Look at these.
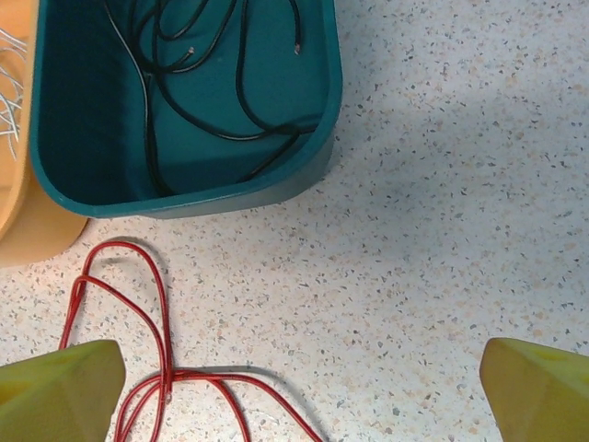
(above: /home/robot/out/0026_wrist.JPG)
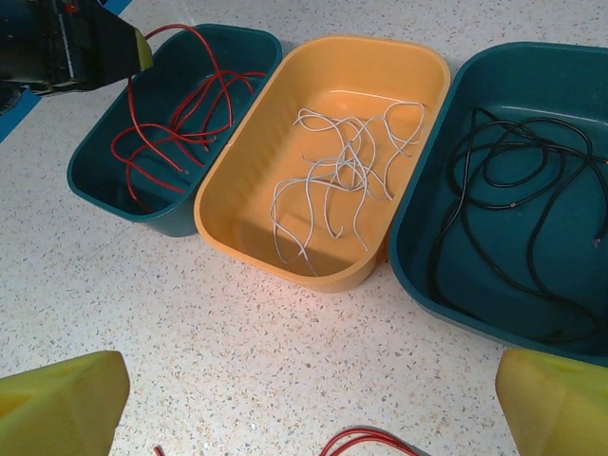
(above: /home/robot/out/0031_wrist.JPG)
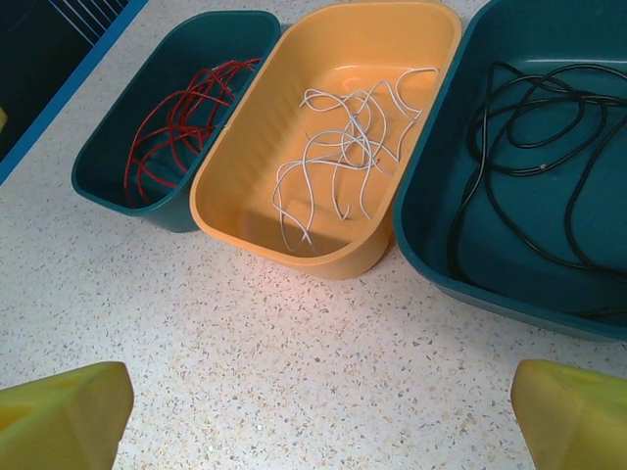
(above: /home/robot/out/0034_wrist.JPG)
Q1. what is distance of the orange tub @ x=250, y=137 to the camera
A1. 13.6in

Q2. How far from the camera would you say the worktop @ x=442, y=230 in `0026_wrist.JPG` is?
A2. 7.8in

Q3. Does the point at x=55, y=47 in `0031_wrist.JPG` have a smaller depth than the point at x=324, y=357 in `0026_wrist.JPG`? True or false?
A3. False

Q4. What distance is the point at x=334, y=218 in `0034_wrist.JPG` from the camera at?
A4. 12.6in

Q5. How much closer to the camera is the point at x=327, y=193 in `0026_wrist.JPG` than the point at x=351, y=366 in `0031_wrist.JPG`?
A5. 2.9in

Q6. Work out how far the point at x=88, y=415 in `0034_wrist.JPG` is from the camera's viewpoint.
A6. 3.1in

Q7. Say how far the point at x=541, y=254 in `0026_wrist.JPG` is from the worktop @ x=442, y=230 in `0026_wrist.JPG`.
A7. 2.0in

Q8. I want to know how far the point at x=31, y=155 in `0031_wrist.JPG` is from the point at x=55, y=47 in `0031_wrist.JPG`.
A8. 12.4in

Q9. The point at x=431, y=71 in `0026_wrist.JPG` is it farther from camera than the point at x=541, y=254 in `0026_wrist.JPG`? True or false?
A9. True

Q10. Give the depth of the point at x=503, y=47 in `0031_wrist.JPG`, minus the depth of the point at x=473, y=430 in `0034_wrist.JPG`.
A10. 3.2in

